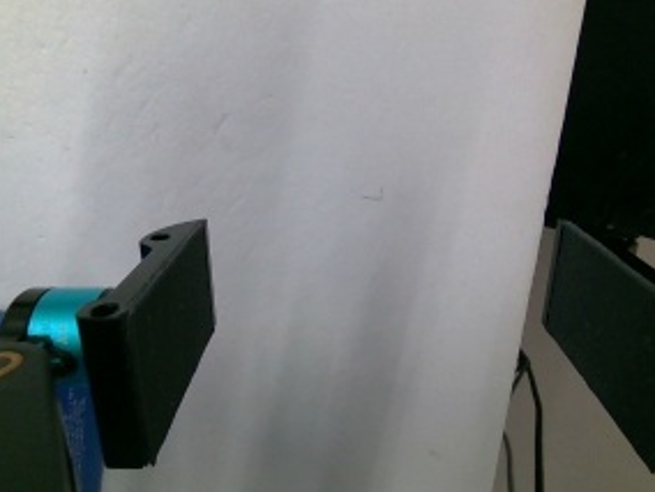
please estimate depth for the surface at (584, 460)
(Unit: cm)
84 centimetres

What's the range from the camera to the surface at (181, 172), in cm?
17 centimetres

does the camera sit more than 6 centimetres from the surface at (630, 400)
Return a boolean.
True

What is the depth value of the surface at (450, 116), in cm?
17 centimetres

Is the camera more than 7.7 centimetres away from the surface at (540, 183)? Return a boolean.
True

